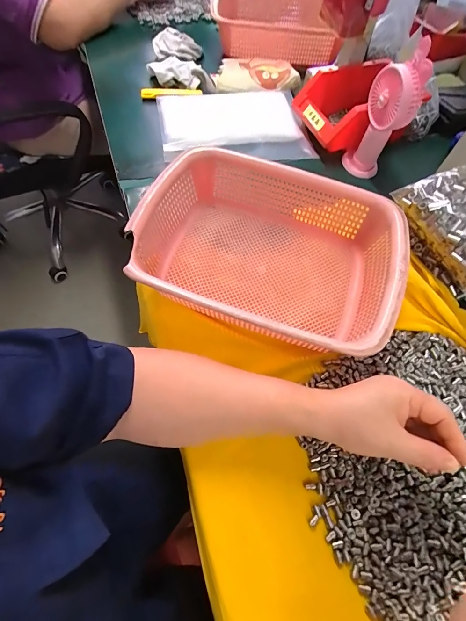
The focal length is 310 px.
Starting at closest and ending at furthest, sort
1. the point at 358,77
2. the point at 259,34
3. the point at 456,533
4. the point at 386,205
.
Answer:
the point at 456,533, the point at 386,205, the point at 358,77, the point at 259,34

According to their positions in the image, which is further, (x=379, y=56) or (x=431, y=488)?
(x=379, y=56)

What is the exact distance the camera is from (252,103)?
2.058ft

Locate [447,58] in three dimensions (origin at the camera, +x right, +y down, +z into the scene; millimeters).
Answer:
(448, -526, 652)

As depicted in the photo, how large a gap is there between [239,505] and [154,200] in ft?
1.099

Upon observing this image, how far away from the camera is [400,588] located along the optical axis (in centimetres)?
27.3

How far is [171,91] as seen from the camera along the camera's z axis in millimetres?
593

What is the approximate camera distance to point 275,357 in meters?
0.367

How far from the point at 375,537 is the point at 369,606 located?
0.051m

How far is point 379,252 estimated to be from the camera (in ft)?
1.255

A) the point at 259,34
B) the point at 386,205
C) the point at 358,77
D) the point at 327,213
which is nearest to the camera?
the point at 386,205

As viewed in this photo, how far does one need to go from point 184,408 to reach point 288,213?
0.995 ft

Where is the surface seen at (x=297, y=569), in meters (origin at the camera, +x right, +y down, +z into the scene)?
(0.058, 0.231, 0.278)

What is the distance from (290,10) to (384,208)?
25.28 inches

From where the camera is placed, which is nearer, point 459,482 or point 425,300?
point 459,482

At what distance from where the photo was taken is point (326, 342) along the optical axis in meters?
0.293

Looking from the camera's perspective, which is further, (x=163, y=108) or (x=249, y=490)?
(x=163, y=108)

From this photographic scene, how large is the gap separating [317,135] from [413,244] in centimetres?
24.7

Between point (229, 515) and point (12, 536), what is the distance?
0.585 ft

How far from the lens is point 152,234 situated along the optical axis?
1.257 feet

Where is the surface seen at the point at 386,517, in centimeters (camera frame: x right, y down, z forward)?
(14.4, 19.5, 29.4)

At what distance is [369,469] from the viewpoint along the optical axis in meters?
0.310

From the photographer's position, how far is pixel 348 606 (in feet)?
0.881
